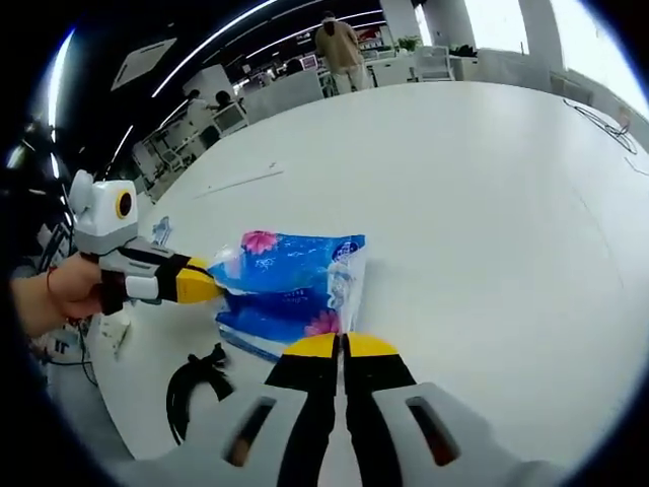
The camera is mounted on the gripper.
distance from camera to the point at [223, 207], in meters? 0.348 meters.
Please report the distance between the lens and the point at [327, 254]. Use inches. 6.4 inches.
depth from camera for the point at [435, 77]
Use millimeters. 2010 millimeters.
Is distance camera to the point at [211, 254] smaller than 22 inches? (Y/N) Y.
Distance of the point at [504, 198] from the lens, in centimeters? 17.4 centimeters.
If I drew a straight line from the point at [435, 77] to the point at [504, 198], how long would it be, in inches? 116.6 inches.
